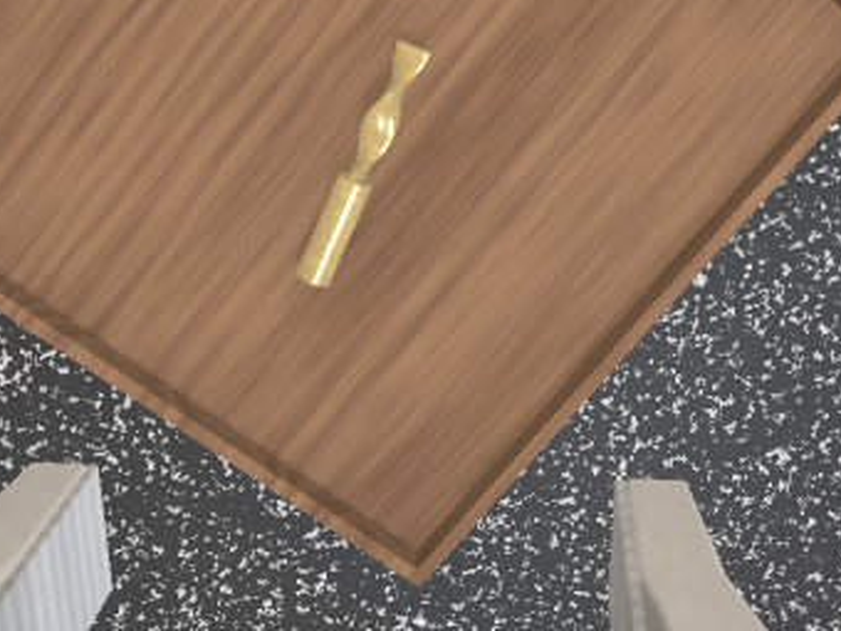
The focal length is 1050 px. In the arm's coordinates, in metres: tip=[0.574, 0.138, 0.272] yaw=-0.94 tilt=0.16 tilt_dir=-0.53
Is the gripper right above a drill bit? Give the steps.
Drill bit: pixel (354, 179)
Spot straight below the gripper: (369, 155)
Gap right in the picture ~ -0.005 m
Gap up in the picture ~ -0.009 m
Picture right, in the arm's axes = (cos(yaw), sin(yaw)) = (cos(-0.94), sin(-0.94)) = (0.590, -0.808)
Picture up, in the arm's axes = (-sin(yaw), cos(yaw)) = (0.808, 0.590)
Move = gap right * picture right + gap up * picture up = -0.005 * (0.590, -0.808) + (-0.009) * (0.808, 0.590) = (-0.010, -0.001) m
Goal = tip + move = (0.574, 0.138) + (-0.010, -0.001) = (0.564, 0.137) m
Length of the move = sqrt((-0.010)**2 + (-0.001)**2) = 0.010 m
Lined up (within 0.02 m)? 0.010 < 0.02, so yes
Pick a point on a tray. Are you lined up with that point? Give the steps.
Tray: pixel (248, 60)
Spot straight below the gripper: (369, 155)
Gap right in the picture ~ -0.039 m
Gap up in the picture ~ 0.030 m
Picture right, in the arm's axes = (cos(yaw), sin(yaw)) = (cos(-0.94), sin(-0.94)) = (0.590, -0.808)
Picture up, in the arm's axes = (-sin(yaw), cos(yaw)) = (0.808, 0.590)
Move = gap right * picture right + gap up * picture up = -0.039 * (0.590, -0.808) + 0.030 * (0.808, 0.590) = (0.001, 0.049) m
Goal = tip + move = (0.574, 0.138) + (0.001, 0.049) = (0.575, 0.187) m
Length of the move = sqrt(0.001**2 + 0.049**2) = 0.049 m
Lined up (within 0.02 m)? 0.049 >= 0.02, so no
